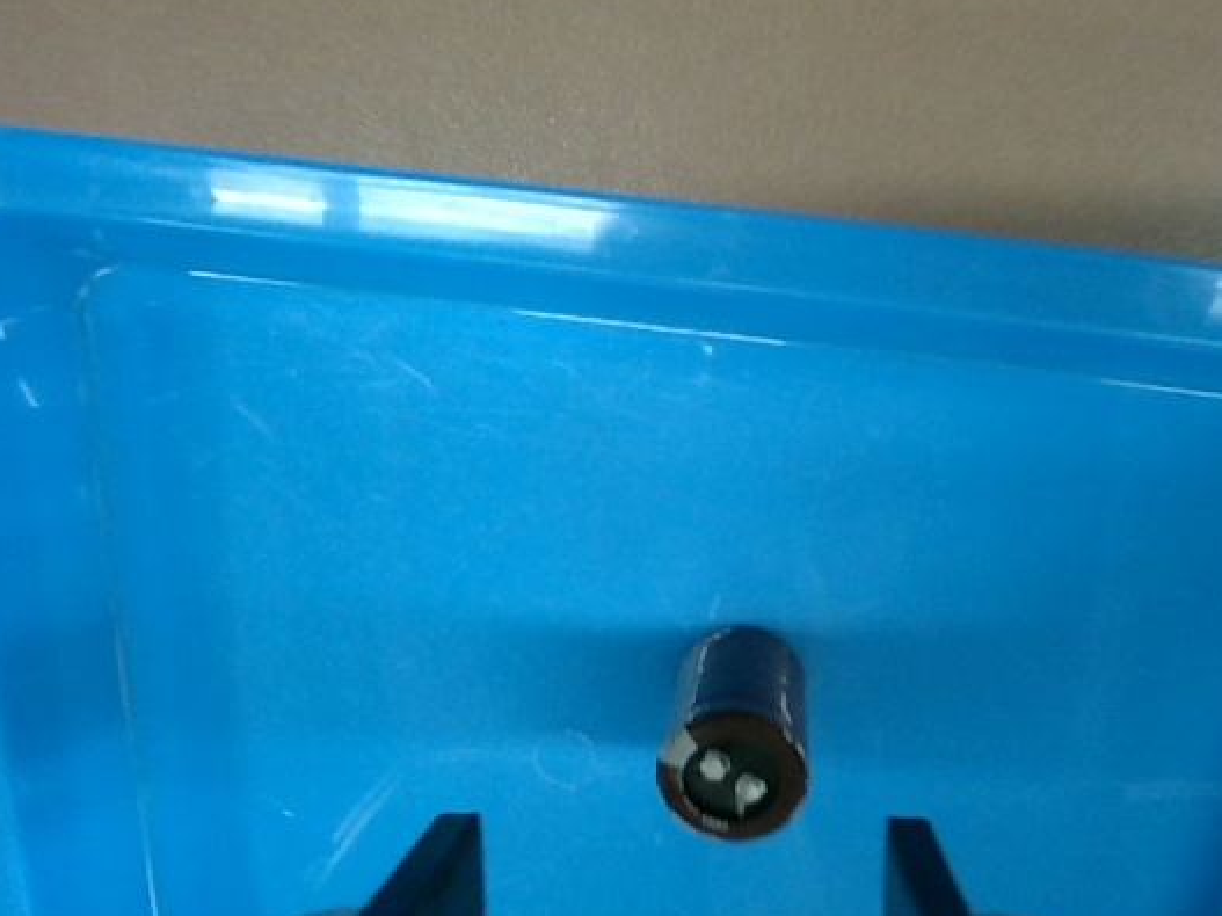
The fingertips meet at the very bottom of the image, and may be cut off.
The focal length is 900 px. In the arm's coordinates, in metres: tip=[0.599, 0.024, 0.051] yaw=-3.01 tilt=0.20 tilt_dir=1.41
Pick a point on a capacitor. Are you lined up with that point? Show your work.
Capacitor: at (736, 733)
Spot straight below the gripper: (690, 836)
Error right in the picture ≈ 0.010 m
Error up in the picture ≈ 0.023 m
Picture right, in the arm's axes = (cos(yaw), sin(yaw)) = (cos(-3.01), sin(-3.01)) = (-0.991, -0.131)
Picture up, in the arm's axes = (-sin(yaw), cos(yaw)) = (0.131, -0.991)
Move = error right × picture right + error up × picture up = 0.010 × (-0.991, -0.131) + 0.023 × (0.131, -0.991) = (-0.007, -0.024) m
Goal = tip + move = (0.599, 0.024) + (-0.007, -0.024) = (0.592, 0.000) m
Length of the move = √((-0.007)² + (-0.024)²) = 0.025 m
Lined up (within 0.02 m)? 0.025 ≥ 0.02, so no
